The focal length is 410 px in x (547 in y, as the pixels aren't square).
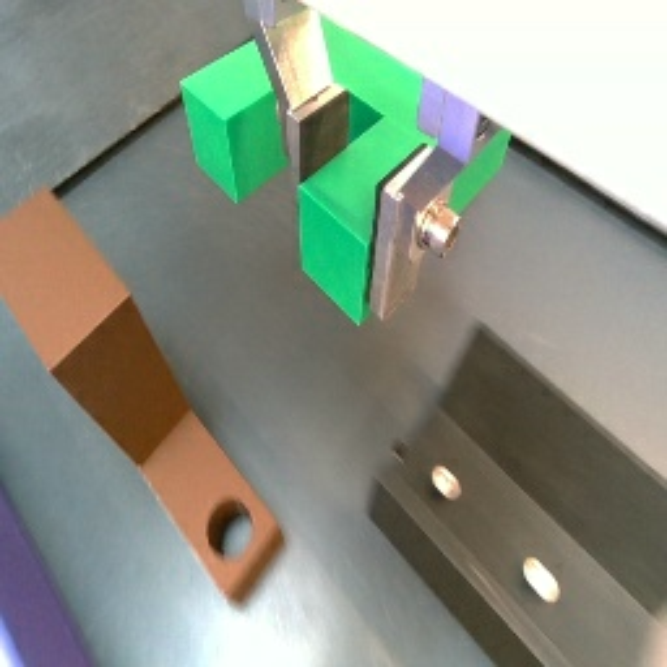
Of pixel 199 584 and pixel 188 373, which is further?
pixel 188 373

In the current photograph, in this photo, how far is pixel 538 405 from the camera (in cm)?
19.3

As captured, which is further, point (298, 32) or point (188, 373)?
point (188, 373)

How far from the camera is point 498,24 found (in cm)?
6.4

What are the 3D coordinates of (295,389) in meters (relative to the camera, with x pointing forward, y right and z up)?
(0.232, -0.017, -0.023)

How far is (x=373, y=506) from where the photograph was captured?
0.187 meters

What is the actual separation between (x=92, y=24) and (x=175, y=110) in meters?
0.068

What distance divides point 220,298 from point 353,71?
13.0 cm

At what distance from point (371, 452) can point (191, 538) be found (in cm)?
9.5

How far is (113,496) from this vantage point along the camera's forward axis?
0.209 m

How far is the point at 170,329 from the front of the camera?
9.82 inches

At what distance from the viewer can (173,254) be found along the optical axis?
27.3cm

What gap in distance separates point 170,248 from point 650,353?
30.3cm

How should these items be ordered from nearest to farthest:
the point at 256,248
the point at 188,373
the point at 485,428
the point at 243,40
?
the point at 485,428, the point at 188,373, the point at 256,248, the point at 243,40

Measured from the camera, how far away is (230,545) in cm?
20.0

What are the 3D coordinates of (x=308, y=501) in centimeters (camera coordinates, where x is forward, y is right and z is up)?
(20.8, -0.9, -6.3)

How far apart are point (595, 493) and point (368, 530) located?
0.105 metres

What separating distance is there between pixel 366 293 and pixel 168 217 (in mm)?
195

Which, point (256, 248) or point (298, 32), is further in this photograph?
point (256, 248)

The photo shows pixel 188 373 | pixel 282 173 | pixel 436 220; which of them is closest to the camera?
pixel 436 220

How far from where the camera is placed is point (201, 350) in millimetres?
243

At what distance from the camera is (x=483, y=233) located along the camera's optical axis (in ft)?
0.907

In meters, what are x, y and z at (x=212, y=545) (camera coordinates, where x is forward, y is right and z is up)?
(0.178, -0.050, -0.069)
